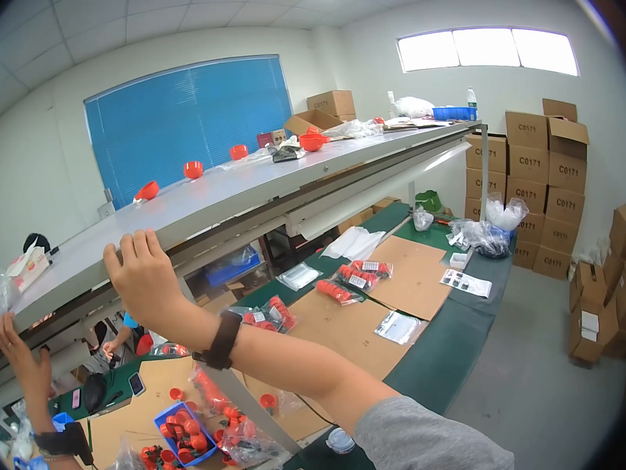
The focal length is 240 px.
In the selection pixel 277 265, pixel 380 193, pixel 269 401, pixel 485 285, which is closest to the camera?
pixel 380 193

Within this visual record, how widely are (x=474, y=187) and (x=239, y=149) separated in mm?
2487

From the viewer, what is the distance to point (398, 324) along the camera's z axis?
1021 mm

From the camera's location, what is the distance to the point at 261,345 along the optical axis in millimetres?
242

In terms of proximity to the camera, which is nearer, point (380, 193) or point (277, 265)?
point (380, 193)

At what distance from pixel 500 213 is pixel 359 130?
4.660 feet

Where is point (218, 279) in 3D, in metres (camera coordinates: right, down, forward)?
(-0.940, 0.449, 2.239)

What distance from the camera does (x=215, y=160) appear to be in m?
2.393

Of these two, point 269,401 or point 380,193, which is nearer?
point 380,193

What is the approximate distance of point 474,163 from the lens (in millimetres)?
2034

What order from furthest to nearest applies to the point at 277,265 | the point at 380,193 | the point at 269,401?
the point at 277,265 → the point at 269,401 → the point at 380,193

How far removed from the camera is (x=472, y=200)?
226.0 centimetres

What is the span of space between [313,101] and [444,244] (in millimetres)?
2415

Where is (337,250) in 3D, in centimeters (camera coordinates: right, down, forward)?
(17.2, 10.8, 167.8)

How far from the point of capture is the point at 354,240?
1.734 m

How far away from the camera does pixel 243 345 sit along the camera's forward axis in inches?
9.15

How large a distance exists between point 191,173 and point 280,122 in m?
2.354

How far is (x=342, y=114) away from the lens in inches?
107.21

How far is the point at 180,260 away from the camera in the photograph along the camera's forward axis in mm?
354

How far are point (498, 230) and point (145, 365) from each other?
227.6 cm

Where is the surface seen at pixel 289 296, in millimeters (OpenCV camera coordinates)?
(-130, 346, 1333)

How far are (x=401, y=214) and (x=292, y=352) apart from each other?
6.115 feet
